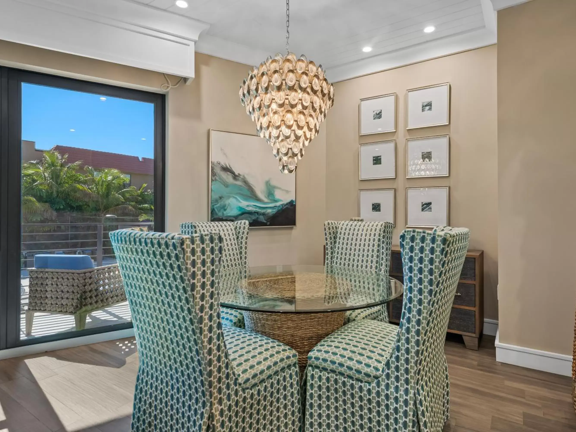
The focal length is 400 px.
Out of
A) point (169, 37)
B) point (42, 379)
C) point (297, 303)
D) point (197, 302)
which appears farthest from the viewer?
point (169, 37)

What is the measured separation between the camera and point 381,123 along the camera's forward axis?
4332 mm

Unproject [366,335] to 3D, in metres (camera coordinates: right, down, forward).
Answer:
(0.41, 0.61, 2.06)

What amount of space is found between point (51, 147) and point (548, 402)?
13.2 feet

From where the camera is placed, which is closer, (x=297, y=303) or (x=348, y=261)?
(x=297, y=303)

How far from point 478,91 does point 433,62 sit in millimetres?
558

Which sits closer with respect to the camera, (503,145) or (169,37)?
(503,145)

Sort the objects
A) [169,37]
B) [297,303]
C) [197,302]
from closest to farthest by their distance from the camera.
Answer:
[197,302]
[297,303]
[169,37]

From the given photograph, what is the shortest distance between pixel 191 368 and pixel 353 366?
2.33 ft

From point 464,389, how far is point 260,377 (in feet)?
5.03

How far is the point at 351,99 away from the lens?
15.1ft

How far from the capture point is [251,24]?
12.1ft

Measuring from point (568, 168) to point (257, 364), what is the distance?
8.17 feet

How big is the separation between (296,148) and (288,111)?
0.24 m

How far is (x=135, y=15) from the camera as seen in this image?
3.36m

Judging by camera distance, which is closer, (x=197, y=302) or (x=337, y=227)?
(x=197, y=302)

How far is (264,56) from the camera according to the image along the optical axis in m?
4.35

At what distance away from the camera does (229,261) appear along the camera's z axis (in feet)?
10.8

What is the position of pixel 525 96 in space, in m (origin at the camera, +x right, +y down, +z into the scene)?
(1.75, -0.88, 2.93)

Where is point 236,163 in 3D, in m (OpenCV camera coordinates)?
(-0.53, -0.54, 4.21)

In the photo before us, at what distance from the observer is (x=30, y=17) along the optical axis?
3.01 m

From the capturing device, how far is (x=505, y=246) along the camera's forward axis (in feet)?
9.90

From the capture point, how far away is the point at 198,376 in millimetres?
1603
